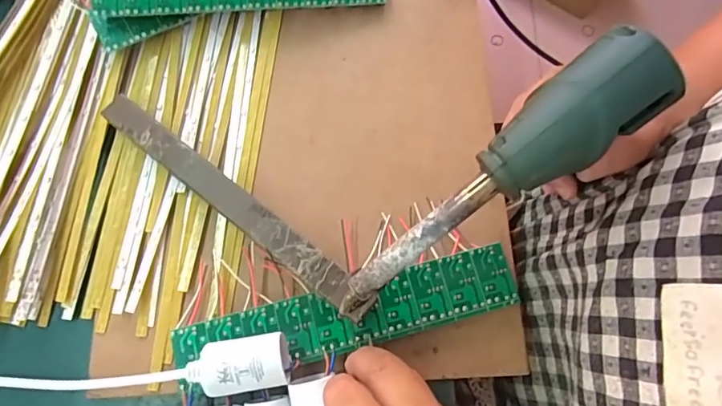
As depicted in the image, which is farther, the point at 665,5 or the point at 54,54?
the point at 665,5

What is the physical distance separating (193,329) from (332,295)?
0.279 feet

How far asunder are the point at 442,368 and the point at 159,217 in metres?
0.20

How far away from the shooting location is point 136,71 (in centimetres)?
33.9

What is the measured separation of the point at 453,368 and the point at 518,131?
15.4 cm

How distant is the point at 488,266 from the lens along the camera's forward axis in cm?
29.1

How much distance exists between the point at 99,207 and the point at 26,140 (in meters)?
0.07

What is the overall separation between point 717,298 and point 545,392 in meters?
0.14

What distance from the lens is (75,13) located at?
1.081 ft

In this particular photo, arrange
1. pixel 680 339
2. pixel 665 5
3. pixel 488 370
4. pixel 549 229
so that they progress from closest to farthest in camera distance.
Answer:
1. pixel 680 339
2. pixel 488 370
3. pixel 549 229
4. pixel 665 5

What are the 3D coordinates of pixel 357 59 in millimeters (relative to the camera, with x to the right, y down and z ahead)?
(-3, -106, 347)

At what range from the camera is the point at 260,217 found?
286 mm

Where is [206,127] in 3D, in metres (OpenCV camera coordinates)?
(-0.107, -0.052, 0.327)

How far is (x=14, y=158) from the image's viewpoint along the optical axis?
0.30 metres

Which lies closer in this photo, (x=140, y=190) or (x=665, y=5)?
(x=140, y=190)

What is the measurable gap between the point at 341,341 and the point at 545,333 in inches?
5.29

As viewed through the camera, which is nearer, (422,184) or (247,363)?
(247,363)

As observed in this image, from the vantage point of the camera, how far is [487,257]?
0.960 ft

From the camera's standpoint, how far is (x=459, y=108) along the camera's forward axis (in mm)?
341

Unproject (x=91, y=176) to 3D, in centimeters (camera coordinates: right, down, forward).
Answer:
(-18.0, -1.7, 31.4)

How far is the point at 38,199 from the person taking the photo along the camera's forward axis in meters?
0.30

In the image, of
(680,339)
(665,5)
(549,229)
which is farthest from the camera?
(665,5)

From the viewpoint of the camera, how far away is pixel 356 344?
0.28 m
